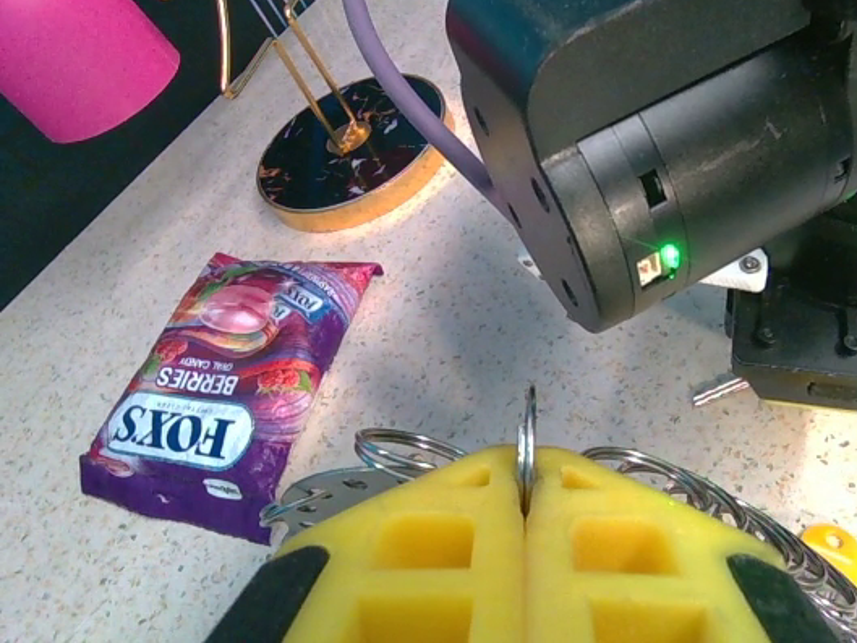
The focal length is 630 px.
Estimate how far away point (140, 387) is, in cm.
35.3
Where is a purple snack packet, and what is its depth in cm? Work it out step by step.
Location: (191, 447)
Edges: (167, 518), (273, 262)
Size in the image = √((273 - 167)² + (518 - 262)²) = 277 px
Real size ≈ 15.0 cm
Distance = focal length · real size / size in the image = 630 · 15.0 / 277 = 34.1 cm
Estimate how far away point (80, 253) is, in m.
0.520
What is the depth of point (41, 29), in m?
0.293
